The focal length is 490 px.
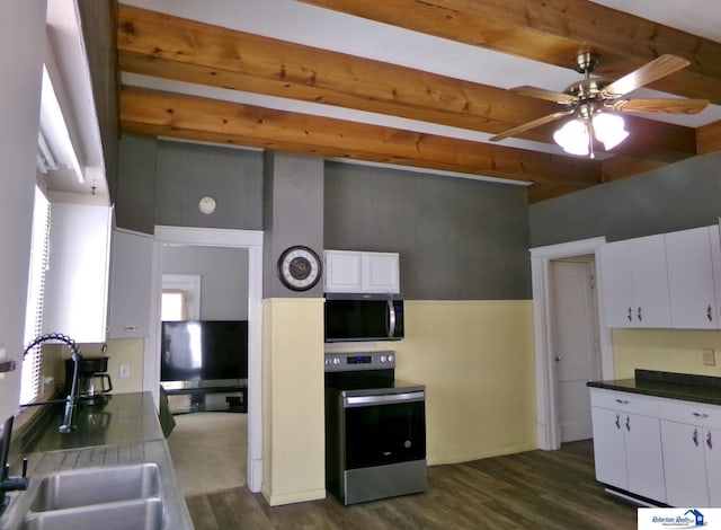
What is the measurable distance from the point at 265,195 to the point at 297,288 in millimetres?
887

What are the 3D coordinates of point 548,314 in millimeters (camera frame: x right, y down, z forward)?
(2056, 537, 5367)

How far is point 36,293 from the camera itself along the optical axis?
2.42m

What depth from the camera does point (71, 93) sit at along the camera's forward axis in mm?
1446

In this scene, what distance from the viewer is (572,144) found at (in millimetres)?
2674

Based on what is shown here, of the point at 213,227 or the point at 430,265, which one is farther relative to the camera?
the point at 430,265

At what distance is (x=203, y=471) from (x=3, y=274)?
4586 millimetres

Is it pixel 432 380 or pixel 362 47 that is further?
pixel 432 380

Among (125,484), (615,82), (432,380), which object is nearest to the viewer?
(125,484)

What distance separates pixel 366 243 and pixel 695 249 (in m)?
2.67

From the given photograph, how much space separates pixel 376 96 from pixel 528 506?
320cm

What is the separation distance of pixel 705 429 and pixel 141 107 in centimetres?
425

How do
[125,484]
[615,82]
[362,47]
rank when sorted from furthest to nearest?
[362,47]
[615,82]
[125,484]

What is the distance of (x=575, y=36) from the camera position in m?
2.24

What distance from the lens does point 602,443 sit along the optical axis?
13.0 feet

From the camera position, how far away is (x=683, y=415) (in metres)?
3.38

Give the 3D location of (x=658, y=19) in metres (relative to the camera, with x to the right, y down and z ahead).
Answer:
(1.51, -1.24, 2.48)

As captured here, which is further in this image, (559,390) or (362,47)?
(559,390)

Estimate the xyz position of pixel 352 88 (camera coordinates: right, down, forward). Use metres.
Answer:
(-0.05, -1.02, 2.83)

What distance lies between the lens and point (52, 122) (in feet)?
5.01

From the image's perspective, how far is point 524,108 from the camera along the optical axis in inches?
130

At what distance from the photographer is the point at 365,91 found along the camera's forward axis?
2.86 metres

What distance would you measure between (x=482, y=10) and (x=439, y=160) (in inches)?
80.1
